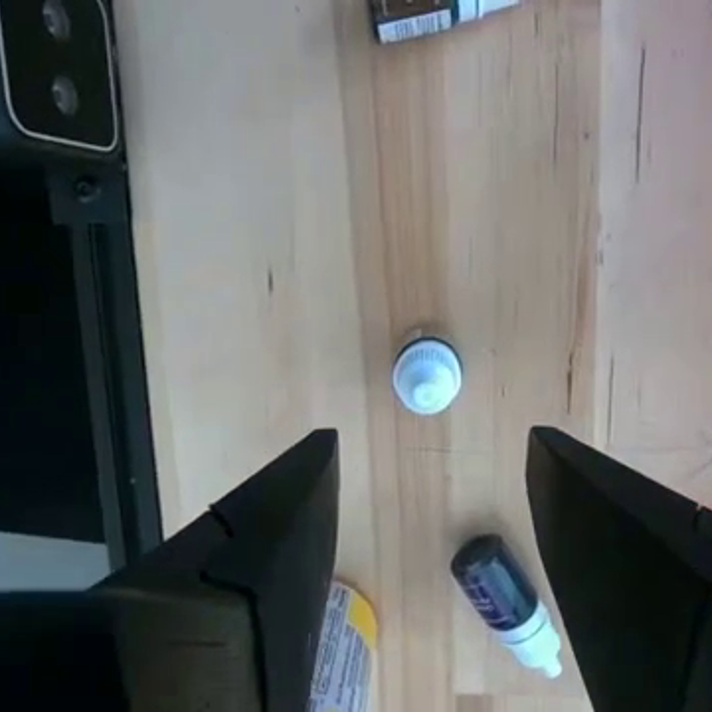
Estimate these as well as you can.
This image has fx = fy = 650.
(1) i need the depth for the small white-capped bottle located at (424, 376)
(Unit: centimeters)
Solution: 16.0
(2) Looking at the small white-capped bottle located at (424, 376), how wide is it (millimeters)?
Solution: 18
